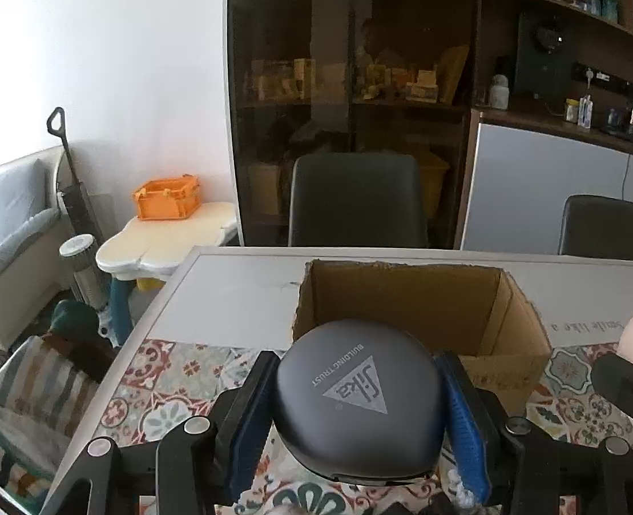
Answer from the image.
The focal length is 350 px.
The scene depth at the spot at 107,287 is 1425 mm.
Comparing the spot at 274,83 with the spot at 81,308, the object at greater depth is the spot at 274,83.
The spot at 612,133 is at a depth of 995 mm.
The spot at 308,138 appears at a camera distance of 1231 mm.
Between the spot at 230,242 and the spot at 488,131, the one more in the foreground is the spot at 488,131.
